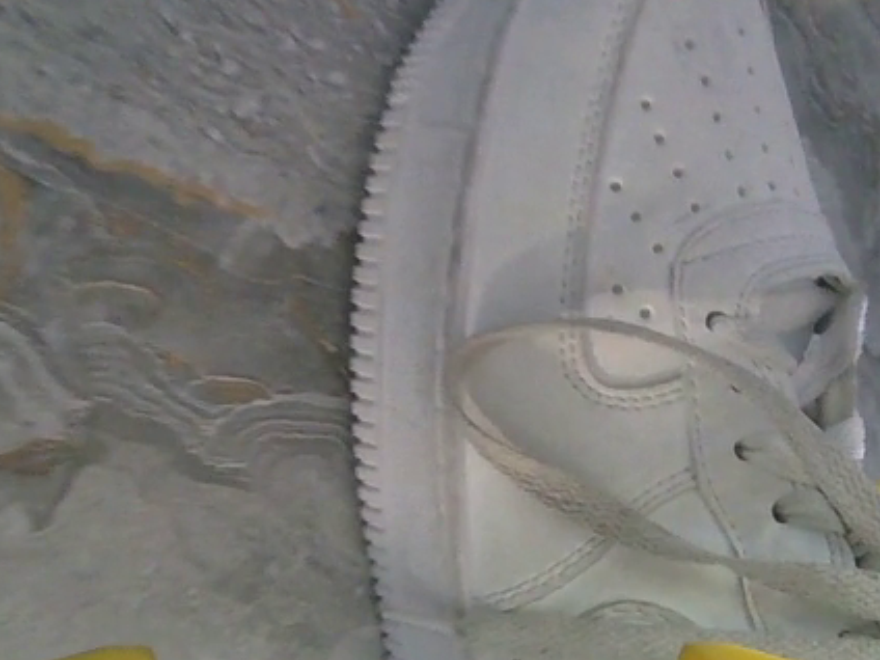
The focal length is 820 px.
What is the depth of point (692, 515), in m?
0.156
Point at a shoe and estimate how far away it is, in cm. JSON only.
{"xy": [609, 310], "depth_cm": 15.4}
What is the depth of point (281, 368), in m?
0.169
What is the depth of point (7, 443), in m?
0.137
